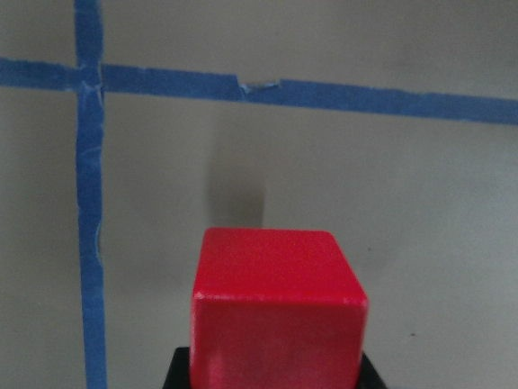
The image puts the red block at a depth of 11.6 cm.
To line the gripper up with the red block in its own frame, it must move 3.9 cm up.
